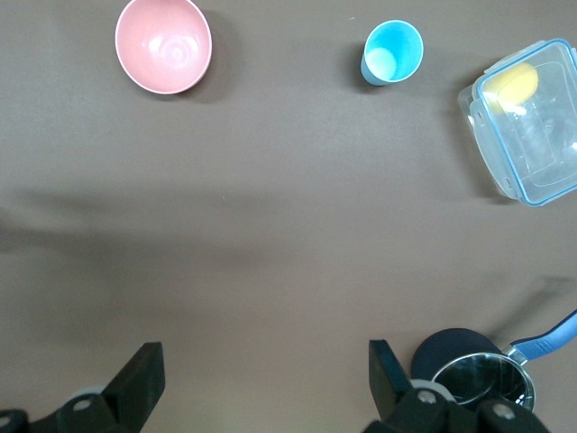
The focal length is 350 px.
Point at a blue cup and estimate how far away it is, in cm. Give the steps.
Location: (393, 47)
Endpoints: (387, 83), (399, 21)
Size in the image = sqrt((399 - 387)**2 + (83 - 21)**2) = 63 px
Physical size ~ 8.9 cm
Depth = focal length * physical size / size in the image = 350 * 8.9 / 63 = 49.4 cm
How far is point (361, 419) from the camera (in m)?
0.65
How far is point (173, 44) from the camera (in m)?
0.52
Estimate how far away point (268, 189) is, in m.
0.57
